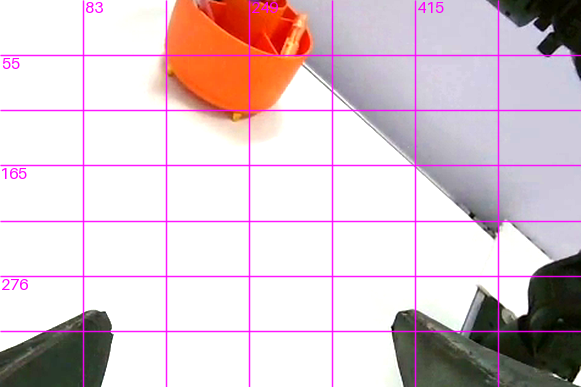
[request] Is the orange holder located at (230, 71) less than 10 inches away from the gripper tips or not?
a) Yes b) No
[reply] b) No
